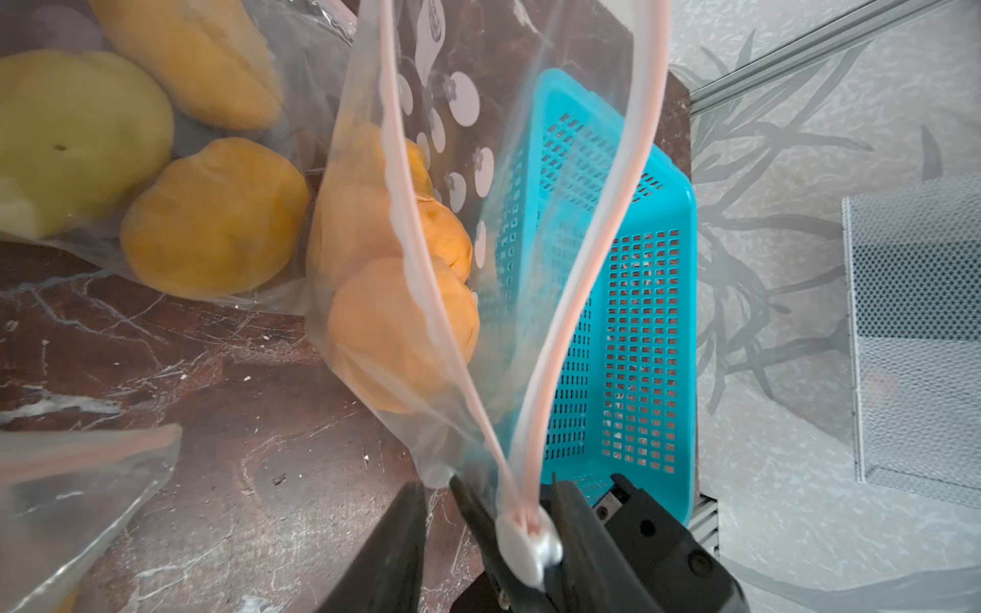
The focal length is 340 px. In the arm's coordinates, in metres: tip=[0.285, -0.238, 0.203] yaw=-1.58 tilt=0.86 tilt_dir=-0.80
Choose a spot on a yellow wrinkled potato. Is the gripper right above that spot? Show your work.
Yellow wrinkled potato: pixel (87, 116)
Going straight down, the gripper lands at: (488, 499)
Gap right in the image ≈ -0.105 m
Gap up in the image ≈ 0.125 m
Image right, in the arm's axes = (cos(yaw), sin(yaw)) = (cos(-1.58), sin(-1.58)) = (-0.009, -1.000)
Image up, in the arm's axes = (-sin(yaw), cos(yaw)) = (1.000, -0.009)
Move = gap right * image right + gap up * image up = -0.105 * (-0.009, -1.000) + 0.125 * (1.000, -0.009) = (0.126, 0.104) m
Target = tip + move = (0.285, -0.238) + (0.126, 0.104) = (0.411, -0.134) m
Distance to move = sqrt(0.126^2 + 0.104^2) = 0.163 m
Lined up (within 0.02 m)? 0.163 >= 0.02, so no
